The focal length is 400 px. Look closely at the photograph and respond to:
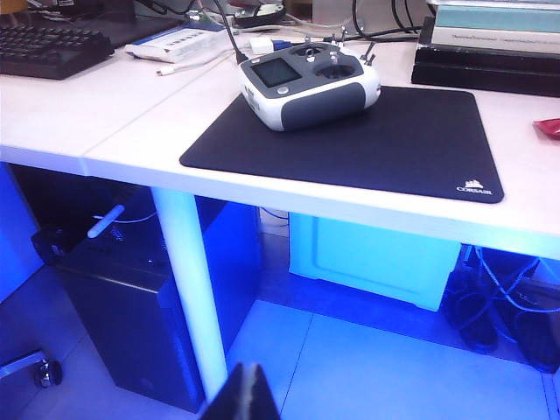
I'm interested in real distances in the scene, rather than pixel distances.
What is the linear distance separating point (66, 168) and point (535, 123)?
0.538 meters

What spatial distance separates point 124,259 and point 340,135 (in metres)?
0.560

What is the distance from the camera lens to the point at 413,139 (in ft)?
1.447

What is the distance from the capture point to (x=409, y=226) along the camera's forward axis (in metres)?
0.352

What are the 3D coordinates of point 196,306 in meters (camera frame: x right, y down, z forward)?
(-0.160, 0.168, 0.699)

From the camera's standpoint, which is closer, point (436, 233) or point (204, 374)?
point (436, 233)

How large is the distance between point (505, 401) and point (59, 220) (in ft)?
4.783

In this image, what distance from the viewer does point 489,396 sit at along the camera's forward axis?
97.6 centimetres

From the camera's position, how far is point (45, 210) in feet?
4.521

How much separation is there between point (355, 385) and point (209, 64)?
0.823 m

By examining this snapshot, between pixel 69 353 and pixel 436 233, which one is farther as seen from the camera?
pixel 69 353

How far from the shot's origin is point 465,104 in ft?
1.686

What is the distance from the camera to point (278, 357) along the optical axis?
1074mm

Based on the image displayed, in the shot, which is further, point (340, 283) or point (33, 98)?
point (340, 283)

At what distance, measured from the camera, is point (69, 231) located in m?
1.369

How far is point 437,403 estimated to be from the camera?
0.966 metres

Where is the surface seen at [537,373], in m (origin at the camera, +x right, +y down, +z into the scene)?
(0.639, 0.414, 1.016)
